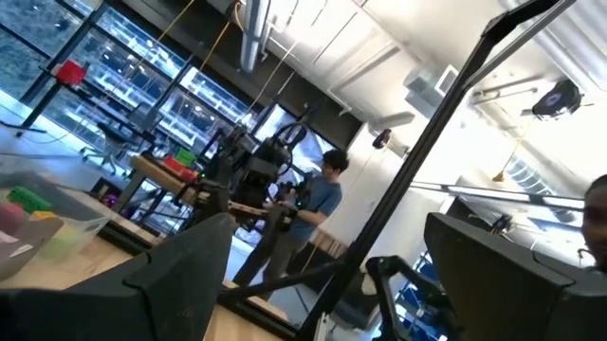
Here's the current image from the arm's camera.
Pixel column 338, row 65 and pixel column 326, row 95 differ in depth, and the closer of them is pixel column 338, row 65.
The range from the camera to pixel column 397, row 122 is 14.7 feet.
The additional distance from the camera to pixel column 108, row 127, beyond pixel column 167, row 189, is 7.2 feet.
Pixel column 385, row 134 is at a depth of 16.3 feet.
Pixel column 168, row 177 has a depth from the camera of 6.3 feet.
